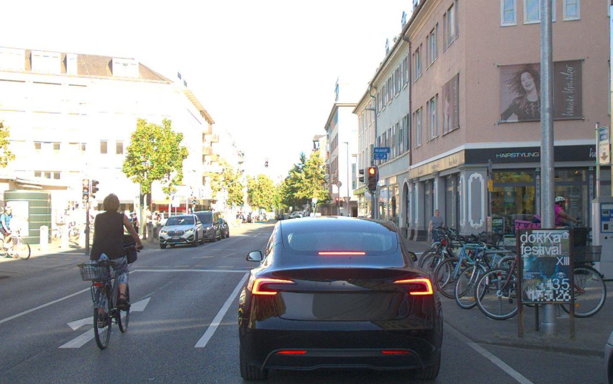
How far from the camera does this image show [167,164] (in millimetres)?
44100

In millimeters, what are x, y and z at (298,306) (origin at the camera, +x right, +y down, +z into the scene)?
(-67, 883, 5699)

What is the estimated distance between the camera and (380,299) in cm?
559

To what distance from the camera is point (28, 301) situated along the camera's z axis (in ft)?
42.8

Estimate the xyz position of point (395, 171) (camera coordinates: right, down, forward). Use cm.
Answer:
(581, -128, 4601)

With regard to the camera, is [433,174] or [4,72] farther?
[4,72]

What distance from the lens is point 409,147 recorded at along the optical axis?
1595 inches

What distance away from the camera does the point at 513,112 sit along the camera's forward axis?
26.8 m

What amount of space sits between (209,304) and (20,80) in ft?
243

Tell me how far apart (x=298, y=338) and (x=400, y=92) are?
3938cm

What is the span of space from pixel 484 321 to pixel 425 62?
27505mm

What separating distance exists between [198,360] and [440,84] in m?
26.5

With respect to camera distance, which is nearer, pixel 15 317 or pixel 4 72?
pixel 15 317

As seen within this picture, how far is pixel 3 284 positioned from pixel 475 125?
17.9 metres

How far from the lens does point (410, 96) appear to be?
39641 millimetres

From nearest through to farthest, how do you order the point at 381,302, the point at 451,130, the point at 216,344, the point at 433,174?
the point at 381,302 < the point at 216,344 < the point at 451,130 < the point at 433,174

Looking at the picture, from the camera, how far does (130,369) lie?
6960 mm

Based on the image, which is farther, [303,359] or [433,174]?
[433,174]

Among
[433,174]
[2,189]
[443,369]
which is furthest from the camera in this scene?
[2,189]

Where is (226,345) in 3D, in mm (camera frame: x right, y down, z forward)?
(-918, 1680, 8041)

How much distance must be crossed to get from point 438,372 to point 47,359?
4.07 m

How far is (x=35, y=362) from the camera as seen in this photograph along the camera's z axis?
7186mm

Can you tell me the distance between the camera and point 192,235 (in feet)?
113
